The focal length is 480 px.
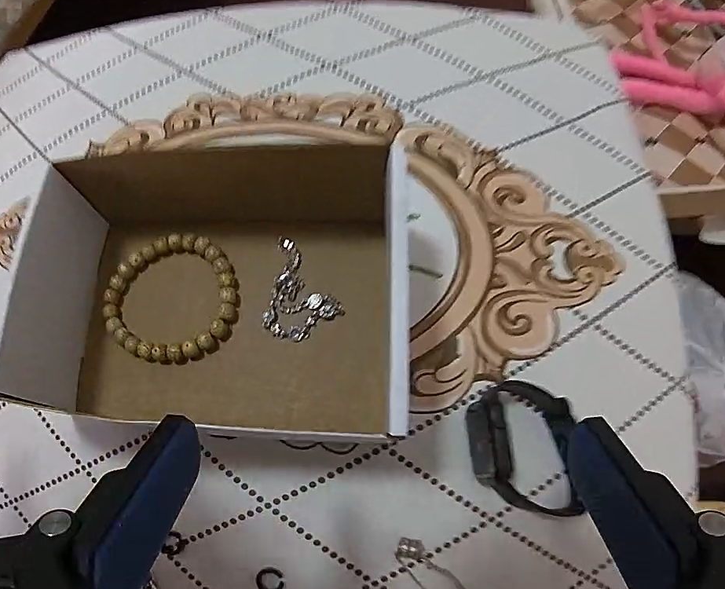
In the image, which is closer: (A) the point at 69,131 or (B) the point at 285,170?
(B) the point at 285,170

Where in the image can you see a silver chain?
[297,310]

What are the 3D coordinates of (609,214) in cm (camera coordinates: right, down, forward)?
(15.0, -4.8, 26.4)

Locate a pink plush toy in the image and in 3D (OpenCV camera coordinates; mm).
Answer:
[701,56], at (510, -360, 534)

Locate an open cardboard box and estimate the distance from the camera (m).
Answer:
[42,296], 0.204 m

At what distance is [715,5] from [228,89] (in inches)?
31.08

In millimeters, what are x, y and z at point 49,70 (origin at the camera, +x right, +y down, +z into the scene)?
(-279, -196, 330)

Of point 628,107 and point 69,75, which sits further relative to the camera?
point 69,75

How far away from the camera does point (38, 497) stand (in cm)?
21.5

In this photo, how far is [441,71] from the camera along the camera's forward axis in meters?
0.304

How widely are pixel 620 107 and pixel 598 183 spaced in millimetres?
79

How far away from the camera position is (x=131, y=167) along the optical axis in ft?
0.700

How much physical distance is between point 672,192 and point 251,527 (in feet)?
2.000

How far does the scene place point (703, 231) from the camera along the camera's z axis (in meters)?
0.535

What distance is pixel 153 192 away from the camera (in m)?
0.232

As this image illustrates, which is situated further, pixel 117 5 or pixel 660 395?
pixel 117 5

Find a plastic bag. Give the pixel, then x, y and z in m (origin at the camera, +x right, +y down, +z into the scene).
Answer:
[721,359], at (0.467, 0.087, 0.503)

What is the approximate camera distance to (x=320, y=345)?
0.241 m

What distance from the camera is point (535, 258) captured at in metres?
0.256

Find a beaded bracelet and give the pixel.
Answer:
[171,298]

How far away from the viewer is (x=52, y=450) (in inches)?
8.87

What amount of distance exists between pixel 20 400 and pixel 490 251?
251 mm

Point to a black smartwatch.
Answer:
(517, 445)
